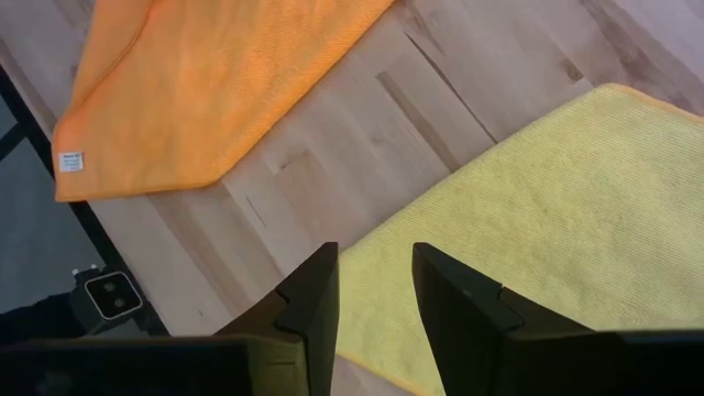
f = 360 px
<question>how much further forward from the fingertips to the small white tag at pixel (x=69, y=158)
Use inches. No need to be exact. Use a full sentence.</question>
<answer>The small white tag at pixel (x=69, y=158) lies ahead of the gripper tips, along the gripper axis, by 11 inches.</answer>
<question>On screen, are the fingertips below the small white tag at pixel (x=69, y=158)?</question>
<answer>Yes.</answer>
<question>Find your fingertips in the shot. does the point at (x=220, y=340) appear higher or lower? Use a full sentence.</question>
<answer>The point at (x=220, y=340) is lower in the shot.</answer>
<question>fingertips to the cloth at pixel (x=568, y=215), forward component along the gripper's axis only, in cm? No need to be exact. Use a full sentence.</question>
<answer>In the pointing direction, the distance still to close between the jaws and the cloth at pixel (x=568, y=215) is 17 centimetres.</answer>
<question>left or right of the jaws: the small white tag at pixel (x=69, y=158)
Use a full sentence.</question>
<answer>The side of the gripper that the small white tag at pixel (x=69, y=158) is on is the left.</answer>
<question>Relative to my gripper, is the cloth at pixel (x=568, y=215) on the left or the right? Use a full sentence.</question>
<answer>From the hand's current position, the cloth at pixel (x=568, y=215) is to the right.</answer>
